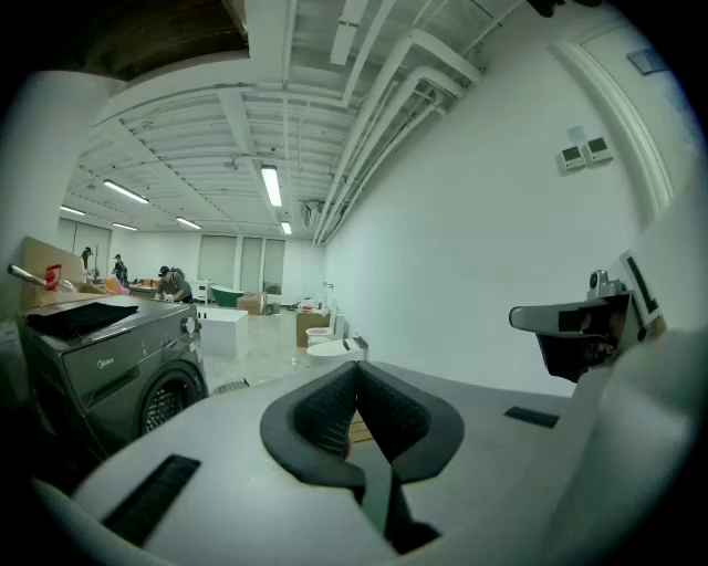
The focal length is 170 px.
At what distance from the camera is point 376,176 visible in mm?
2096

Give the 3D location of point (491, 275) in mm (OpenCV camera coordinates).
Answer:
(611, -15, 625)

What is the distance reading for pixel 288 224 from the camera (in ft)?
14.46

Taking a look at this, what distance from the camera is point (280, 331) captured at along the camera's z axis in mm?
3598

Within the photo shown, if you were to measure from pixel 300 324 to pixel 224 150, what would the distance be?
306.8 centimetres

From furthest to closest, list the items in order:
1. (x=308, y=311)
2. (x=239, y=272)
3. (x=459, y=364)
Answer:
(x=239, y=272)
(x=308, y=311)
(x=459, y=364)

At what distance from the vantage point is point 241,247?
5.03m

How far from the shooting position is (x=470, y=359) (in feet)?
2.21

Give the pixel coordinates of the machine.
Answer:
(115, 358)

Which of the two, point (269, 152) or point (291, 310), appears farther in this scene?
point (291, 310)

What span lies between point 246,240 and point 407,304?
5785 mm

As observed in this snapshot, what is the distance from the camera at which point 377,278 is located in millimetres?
1831

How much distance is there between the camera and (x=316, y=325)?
9.747 ft

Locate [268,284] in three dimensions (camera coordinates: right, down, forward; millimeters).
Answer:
(-2863, 186, 5289)

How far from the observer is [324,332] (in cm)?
266.9

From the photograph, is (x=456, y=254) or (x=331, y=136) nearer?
(x=456, y=254)

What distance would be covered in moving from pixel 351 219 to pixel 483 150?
2.71 metres

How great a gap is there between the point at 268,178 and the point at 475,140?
2.39m
